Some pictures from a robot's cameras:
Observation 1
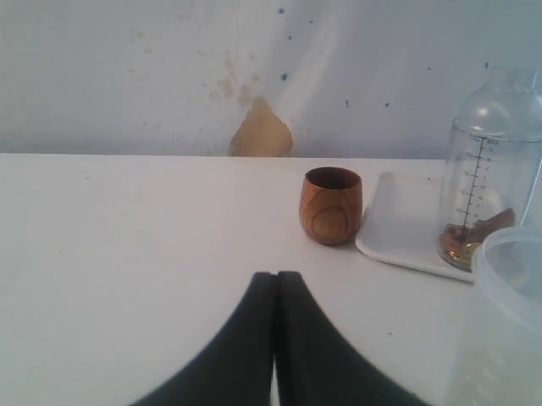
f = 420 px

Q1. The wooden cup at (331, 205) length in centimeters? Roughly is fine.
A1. 9 cm.

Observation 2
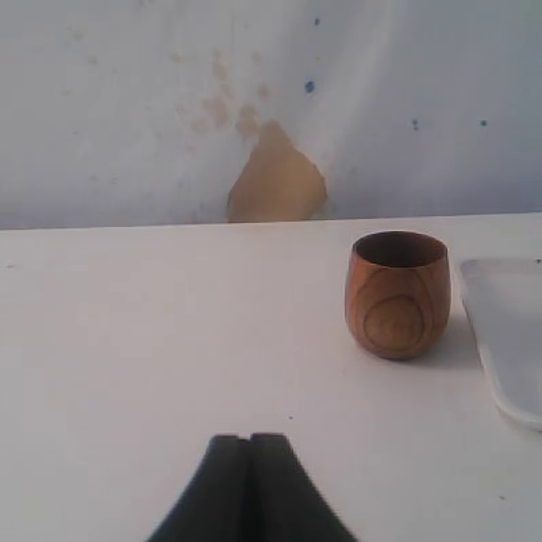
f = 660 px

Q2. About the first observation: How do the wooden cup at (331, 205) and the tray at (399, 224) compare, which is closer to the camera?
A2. The wooden cup.

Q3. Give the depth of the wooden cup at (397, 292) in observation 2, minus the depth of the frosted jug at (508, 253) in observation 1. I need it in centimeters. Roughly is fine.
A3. 21 cm.

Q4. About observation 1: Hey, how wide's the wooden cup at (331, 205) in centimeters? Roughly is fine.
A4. 6 cm.

